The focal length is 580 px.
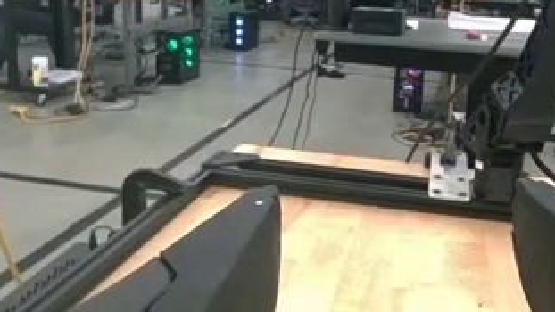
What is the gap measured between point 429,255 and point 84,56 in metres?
4.52

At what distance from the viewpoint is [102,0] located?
15.920 ft

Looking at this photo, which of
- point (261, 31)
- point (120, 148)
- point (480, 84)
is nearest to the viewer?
point (480, 84)

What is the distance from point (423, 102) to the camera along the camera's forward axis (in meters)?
4.36

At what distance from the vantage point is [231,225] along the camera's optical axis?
88mm

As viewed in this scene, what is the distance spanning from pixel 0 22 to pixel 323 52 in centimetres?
388.7

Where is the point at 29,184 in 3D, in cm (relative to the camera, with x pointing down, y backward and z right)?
(13.1, -301.2, -121.2)

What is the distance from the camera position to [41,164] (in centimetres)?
328.3

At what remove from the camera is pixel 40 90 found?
14.704 ft

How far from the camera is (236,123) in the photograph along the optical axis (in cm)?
409.7

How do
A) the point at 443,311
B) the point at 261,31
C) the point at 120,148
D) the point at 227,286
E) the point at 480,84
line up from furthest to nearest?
the point at 261,31
the point at 120,148
the point at 480,84
the point at 443,311
the point at 227,286

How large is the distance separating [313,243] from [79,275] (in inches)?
9.01

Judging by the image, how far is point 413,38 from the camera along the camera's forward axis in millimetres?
1201

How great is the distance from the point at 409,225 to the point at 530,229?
1.934 ft

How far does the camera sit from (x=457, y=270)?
0.57m

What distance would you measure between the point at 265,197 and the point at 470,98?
2.116 ft

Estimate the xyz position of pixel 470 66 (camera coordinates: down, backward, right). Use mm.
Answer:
(-180, -1126, 390)

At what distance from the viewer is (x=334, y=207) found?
71.2 centimetres

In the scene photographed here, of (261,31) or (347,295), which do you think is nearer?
(347,295)

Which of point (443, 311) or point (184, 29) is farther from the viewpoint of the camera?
point (184, 29)

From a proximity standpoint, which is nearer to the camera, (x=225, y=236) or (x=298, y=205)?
(x=225, y=236)

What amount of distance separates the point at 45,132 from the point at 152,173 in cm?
335.6

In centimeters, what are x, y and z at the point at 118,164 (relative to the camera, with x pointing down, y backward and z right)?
(4.0, -330.1, -86.0)
